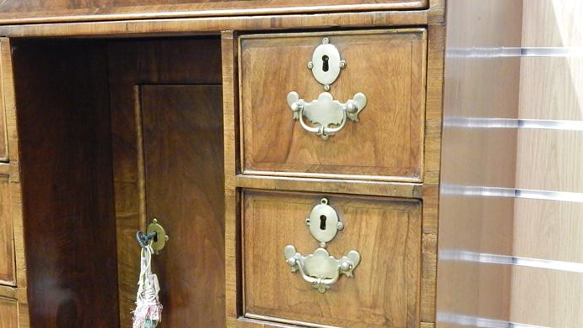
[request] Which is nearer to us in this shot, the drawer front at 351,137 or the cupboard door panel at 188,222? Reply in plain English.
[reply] Between the drawer front at 351,137 and the cupboard door panel at 188,222, the lens is nearest to the drawer front.
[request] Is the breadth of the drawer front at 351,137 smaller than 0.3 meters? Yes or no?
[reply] Yes.
